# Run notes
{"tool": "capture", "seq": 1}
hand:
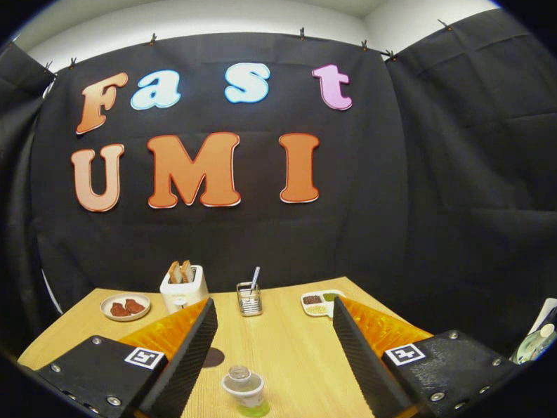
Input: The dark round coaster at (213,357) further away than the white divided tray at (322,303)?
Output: No.
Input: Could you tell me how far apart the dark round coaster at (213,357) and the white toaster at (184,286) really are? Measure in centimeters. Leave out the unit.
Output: 23.1
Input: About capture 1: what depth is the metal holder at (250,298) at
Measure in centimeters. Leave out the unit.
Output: 67.1
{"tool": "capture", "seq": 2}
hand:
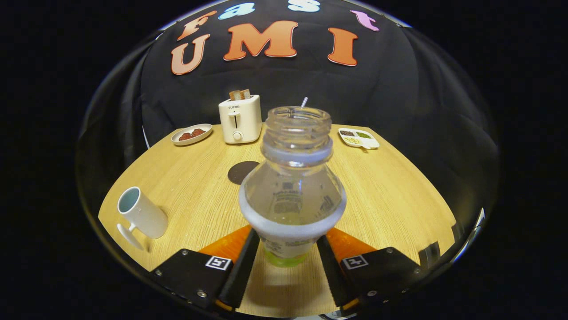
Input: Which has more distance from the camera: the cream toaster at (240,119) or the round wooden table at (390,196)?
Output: cream toaster
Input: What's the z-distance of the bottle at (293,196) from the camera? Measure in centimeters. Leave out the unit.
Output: 8.0
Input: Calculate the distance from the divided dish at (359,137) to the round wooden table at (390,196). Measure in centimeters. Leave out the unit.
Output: 30.6
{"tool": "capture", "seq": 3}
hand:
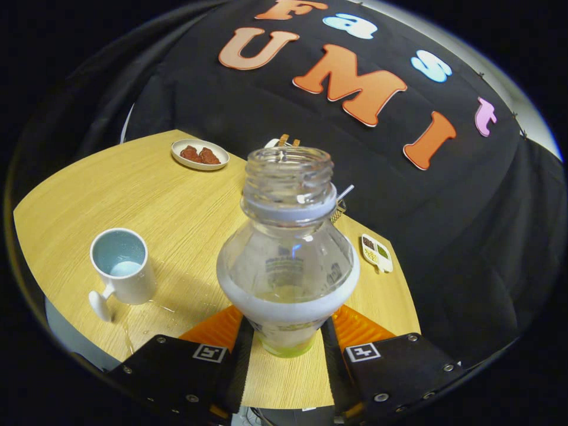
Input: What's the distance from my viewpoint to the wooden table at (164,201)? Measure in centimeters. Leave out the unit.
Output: 37.6
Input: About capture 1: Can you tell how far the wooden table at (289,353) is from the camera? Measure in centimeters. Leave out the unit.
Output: 45.1
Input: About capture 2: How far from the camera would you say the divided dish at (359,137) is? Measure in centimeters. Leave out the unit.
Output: 49.9
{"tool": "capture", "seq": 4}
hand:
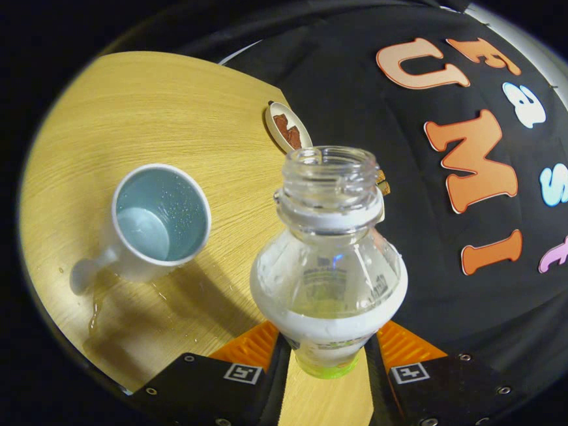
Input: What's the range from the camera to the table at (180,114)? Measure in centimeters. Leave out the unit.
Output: 30.7
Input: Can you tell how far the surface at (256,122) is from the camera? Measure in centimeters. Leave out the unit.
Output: 49.5
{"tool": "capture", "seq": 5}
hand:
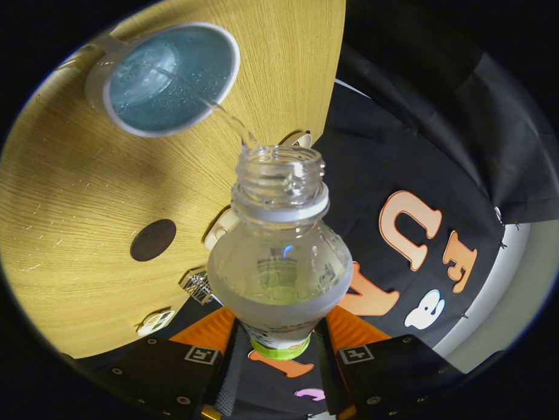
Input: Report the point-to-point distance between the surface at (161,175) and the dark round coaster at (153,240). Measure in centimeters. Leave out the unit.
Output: 14.7
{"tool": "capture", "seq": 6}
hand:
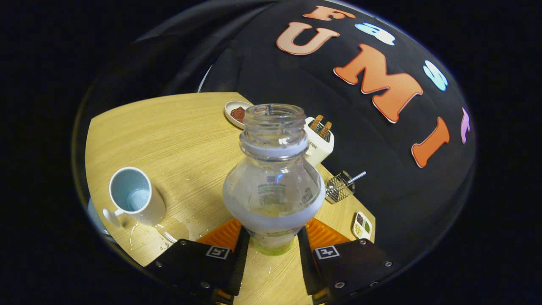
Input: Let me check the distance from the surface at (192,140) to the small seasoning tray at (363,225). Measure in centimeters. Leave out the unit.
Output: 68.1
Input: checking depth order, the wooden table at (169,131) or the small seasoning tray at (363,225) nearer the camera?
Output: wooden table
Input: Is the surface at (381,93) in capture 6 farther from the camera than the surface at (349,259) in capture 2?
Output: Yes.
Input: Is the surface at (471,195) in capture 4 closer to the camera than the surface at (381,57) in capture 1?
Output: Yes.
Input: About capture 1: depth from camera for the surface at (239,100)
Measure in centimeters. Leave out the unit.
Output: 82.0
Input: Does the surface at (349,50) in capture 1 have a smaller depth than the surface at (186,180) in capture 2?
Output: No.
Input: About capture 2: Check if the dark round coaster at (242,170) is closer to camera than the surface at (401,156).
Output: Yes.
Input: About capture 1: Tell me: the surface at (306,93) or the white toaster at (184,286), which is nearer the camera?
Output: white toaster at (184,286)
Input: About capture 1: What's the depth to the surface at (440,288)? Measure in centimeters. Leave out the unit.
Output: 77.8
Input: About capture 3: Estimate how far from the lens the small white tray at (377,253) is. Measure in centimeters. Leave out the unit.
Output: 59.1
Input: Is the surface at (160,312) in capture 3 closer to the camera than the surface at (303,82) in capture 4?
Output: Yes.
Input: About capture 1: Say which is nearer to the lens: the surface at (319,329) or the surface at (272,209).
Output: surface at (319,329)
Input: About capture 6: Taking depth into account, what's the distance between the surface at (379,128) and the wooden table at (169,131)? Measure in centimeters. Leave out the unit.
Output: 74.2
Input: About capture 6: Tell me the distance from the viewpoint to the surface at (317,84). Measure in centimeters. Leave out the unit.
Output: 50.5
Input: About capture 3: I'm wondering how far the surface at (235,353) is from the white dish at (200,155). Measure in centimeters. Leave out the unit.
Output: 64.8
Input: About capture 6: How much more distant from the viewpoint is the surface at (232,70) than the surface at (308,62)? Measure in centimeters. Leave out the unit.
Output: 21.8
